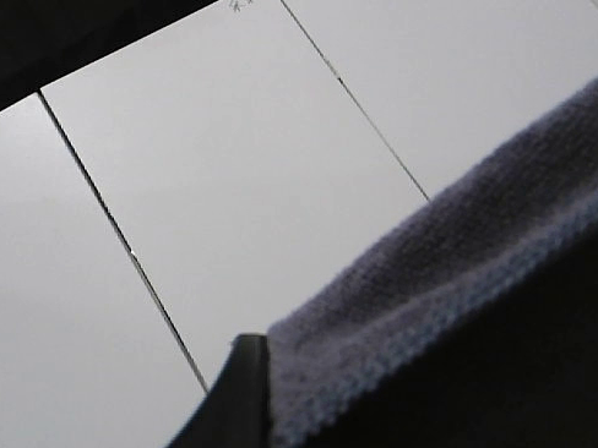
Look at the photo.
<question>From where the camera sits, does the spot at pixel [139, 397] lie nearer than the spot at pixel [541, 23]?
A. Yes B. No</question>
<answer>A</answer>
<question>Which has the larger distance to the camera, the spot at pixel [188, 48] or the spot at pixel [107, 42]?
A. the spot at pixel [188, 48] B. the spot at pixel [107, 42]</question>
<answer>B</answer>
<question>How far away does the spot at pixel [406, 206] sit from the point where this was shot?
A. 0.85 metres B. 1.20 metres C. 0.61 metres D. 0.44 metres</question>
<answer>A</answer>
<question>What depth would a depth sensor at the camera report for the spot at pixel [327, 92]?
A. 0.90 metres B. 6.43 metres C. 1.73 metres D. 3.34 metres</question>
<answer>A</answer>
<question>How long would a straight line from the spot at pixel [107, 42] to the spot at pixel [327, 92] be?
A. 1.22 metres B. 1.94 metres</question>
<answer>B</answer>
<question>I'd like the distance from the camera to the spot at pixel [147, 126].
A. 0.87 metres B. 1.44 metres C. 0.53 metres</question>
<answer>A</answer>
